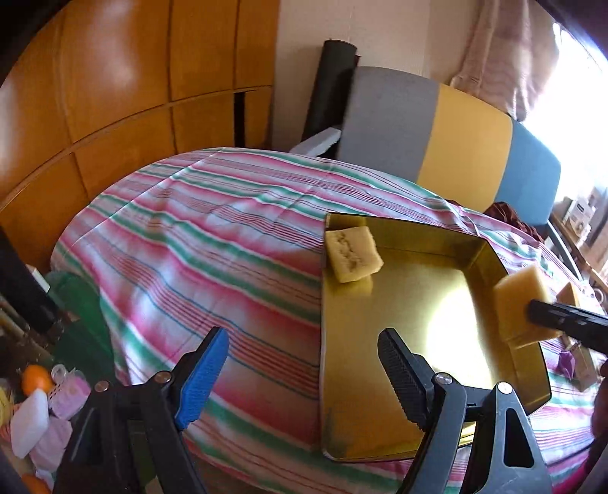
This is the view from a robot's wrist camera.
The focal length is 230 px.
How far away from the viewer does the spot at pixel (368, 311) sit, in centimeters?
Approximately 25.7 cm.

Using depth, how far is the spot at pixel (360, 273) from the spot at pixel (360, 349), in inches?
That's roughly 3.5 in.

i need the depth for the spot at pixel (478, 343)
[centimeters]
22.6 cm or so.

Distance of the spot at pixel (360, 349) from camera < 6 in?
No.

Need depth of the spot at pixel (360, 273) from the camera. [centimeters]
Approximately 27.1 cm.

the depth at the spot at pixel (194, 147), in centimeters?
Around 79.0 cm.

